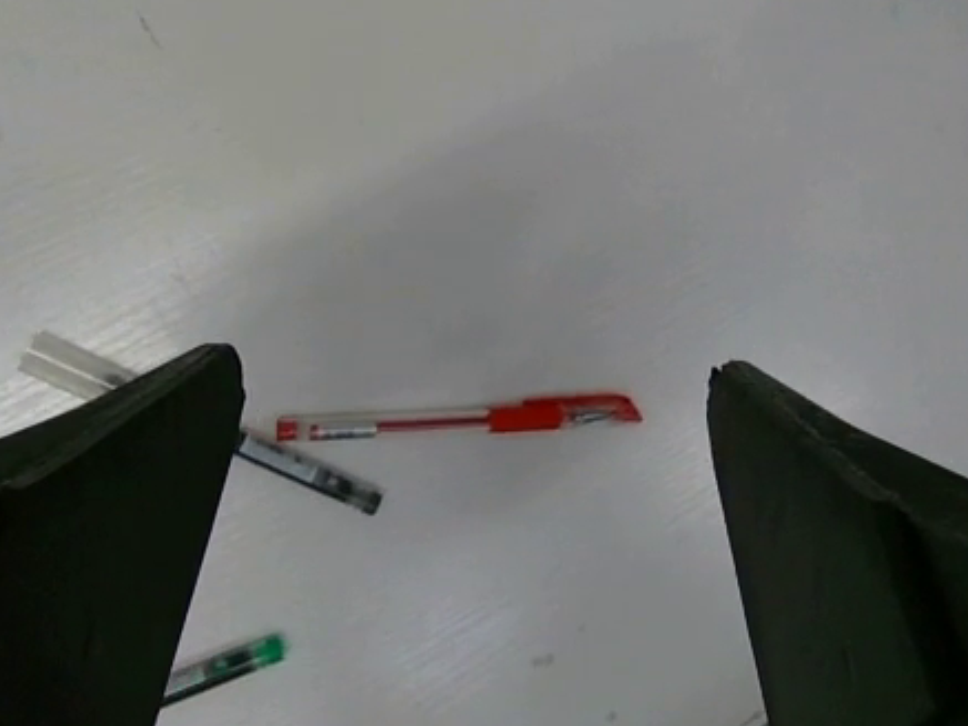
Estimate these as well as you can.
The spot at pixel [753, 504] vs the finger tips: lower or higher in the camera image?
lower
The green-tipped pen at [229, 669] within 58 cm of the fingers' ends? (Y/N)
Y
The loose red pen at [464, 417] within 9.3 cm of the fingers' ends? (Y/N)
N
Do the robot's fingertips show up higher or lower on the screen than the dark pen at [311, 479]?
higher
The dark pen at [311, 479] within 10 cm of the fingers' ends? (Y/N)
N
